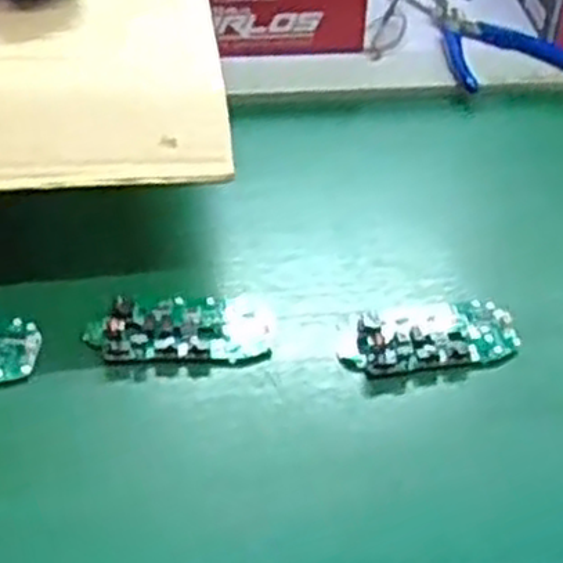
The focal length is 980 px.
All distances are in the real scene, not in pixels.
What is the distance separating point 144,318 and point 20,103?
13.5cm

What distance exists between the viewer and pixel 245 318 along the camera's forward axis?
21.24 inches

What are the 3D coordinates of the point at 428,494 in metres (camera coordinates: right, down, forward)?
(0.070, 0.102, 0.461)

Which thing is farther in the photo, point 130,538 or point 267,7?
point 267,7

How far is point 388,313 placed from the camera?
0.55 meters

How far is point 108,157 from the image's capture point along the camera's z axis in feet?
1.73

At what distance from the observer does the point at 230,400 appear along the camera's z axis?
50.0cm

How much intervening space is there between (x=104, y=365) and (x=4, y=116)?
14.4cm

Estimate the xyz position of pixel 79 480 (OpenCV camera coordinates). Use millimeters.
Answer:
(-96, 95, 462)

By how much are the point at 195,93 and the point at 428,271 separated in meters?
0.17

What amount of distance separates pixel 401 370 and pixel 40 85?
0.25m

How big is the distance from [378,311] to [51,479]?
0.20m

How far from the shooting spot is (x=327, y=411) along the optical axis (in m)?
0.50

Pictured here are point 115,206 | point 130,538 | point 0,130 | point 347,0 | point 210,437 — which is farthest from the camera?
point 347,0

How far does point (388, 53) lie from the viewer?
0.75 m

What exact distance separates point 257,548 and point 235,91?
0.45m

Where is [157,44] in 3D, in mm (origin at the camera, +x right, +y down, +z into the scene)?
(-71, -135, 572)

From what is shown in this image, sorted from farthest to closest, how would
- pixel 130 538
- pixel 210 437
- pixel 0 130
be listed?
pixel 0 130 > pixel 210 437 > pixel 130 538

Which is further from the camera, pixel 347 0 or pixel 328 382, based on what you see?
pixel 347 0

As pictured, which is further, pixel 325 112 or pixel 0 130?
pixel 325 112

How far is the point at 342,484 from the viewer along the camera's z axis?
18.05 inches

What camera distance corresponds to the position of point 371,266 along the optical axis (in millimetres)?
587

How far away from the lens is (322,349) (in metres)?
0.53
